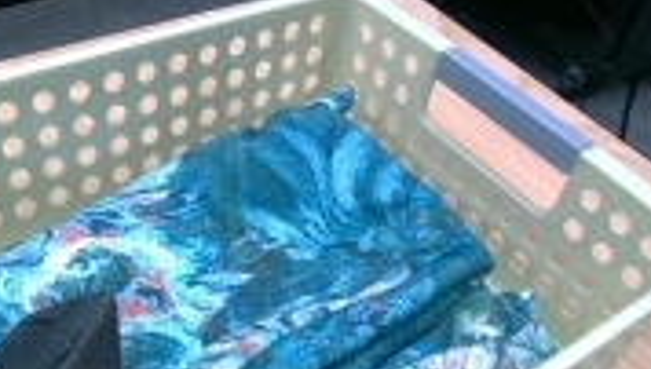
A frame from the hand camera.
1. how far apart the surface at (96, 155) and the surface at (312, 279)
Give it in centimeters.
11.4
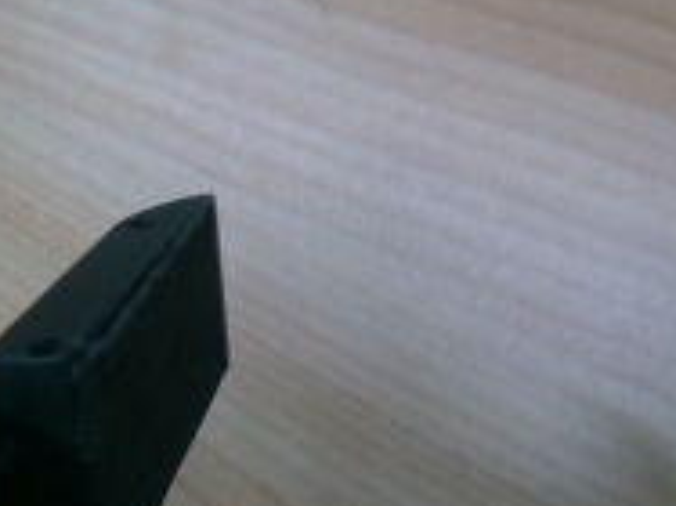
2. how far apart the surface at (612, 113) and the surface at (323, 258)
Give it in centimeters.
6.3
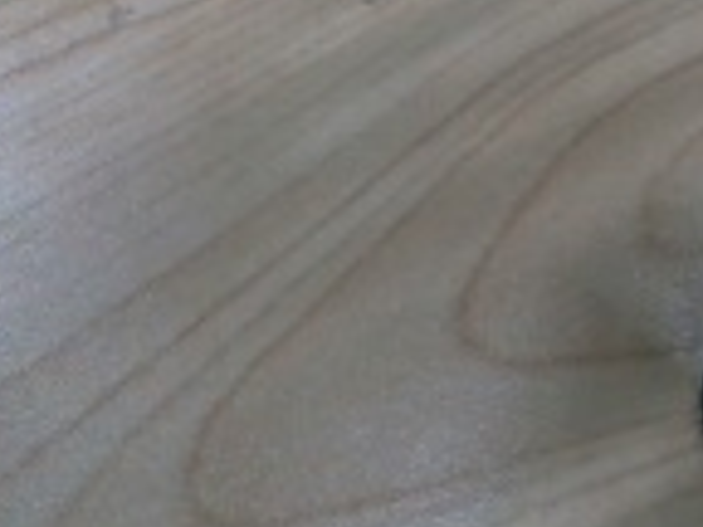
3. how far apart the surface at (222, 187) and the surface at (510, 158)
Give it in centimeters.
3.0
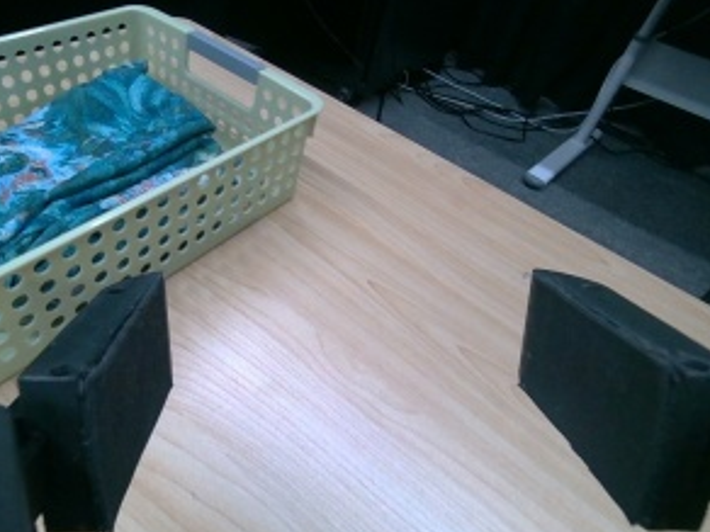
4. how far apart the surface at (310, 183) and the surface at (83, 23)
Give it in centimeters.
22.0
